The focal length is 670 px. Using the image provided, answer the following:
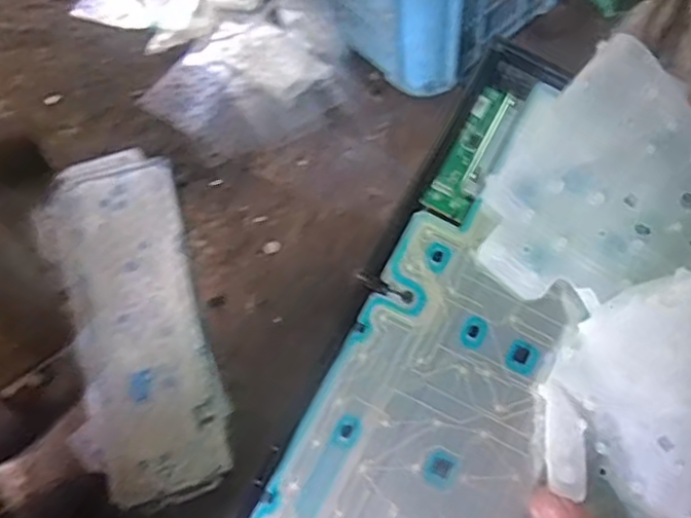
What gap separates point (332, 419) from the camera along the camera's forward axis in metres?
0.28

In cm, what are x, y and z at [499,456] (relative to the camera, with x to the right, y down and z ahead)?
(6.4, 8.1, 26.9)

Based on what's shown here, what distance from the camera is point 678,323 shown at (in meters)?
0.24

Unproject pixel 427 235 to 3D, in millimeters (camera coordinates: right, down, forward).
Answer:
(37, -10, 289)

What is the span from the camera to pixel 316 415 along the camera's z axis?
0.28 metres

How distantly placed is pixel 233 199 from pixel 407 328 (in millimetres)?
682

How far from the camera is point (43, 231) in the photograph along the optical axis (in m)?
0.91

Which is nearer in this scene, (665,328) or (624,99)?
(665,328)

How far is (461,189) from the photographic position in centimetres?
29.1

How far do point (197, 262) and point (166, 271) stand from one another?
0.04 m

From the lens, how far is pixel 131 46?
40.94 inches

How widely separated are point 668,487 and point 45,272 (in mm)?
792

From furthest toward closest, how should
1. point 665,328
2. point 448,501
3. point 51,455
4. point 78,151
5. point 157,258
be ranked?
1. point 78,151
2. point 157,258
3. point 51,455
4. point 448,501
5. point 665,328

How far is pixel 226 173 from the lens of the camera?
3.126ft

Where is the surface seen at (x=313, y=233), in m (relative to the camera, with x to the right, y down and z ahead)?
(-0.038, -0.035, 0.905)

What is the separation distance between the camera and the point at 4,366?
0.80 meters

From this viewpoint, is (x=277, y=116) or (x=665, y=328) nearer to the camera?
(x=665, y=328)

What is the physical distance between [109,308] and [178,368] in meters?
0.12

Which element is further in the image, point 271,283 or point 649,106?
point 271,283

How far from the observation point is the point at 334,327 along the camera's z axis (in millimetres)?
852

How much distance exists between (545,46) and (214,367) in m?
0.72

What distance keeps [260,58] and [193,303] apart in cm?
38.9

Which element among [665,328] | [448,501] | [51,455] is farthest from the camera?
[51,455]
